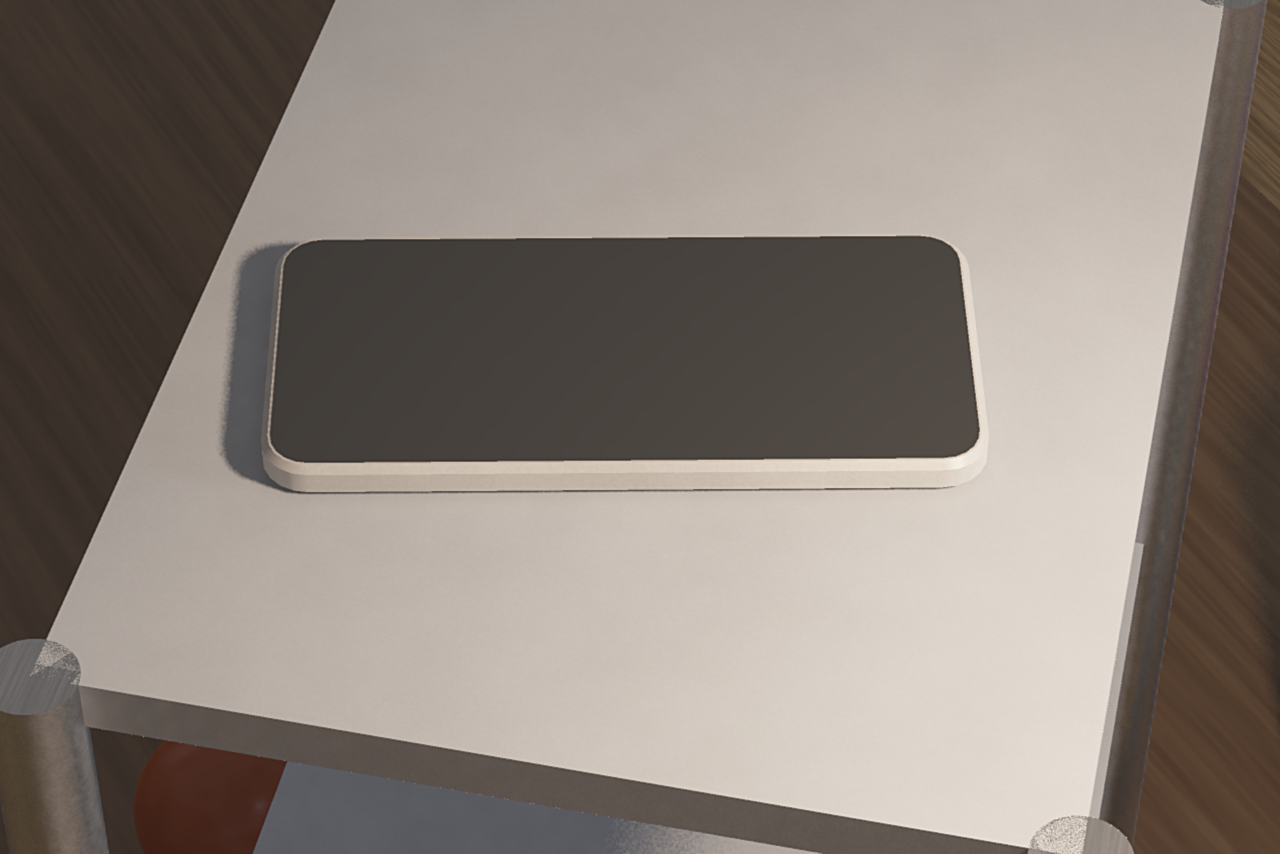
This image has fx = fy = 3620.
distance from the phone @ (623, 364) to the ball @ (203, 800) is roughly 40.0 cm
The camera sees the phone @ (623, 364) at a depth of 76.9 cm.
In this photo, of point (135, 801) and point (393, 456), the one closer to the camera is point (393, 456).
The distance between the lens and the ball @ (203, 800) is 112.4 cm.
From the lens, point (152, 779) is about 113.5 cm away.
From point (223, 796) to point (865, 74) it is 38.3 cm.
